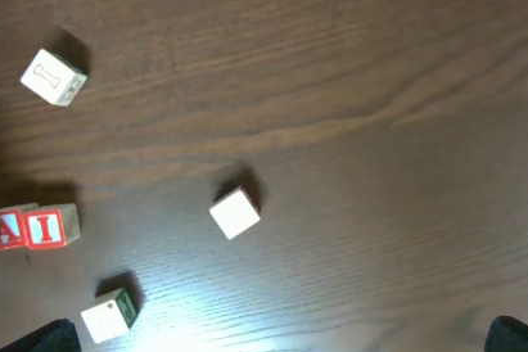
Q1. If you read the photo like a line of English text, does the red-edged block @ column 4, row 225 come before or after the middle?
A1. before

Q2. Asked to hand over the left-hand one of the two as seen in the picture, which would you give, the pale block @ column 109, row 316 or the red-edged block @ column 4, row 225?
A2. the red-edged block

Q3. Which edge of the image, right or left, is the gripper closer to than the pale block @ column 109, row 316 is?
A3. right

